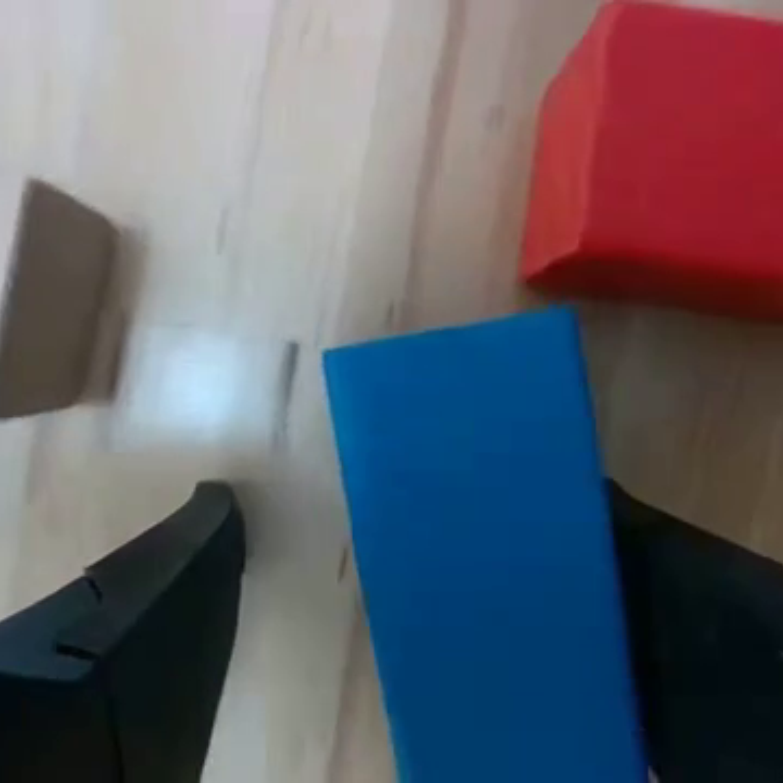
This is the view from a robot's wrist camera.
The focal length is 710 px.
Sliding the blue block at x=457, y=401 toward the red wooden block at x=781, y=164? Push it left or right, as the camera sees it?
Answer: right
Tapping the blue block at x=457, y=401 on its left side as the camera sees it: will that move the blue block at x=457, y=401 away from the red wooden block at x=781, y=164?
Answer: no
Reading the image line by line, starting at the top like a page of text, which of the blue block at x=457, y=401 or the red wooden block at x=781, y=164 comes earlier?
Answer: the red wooden block
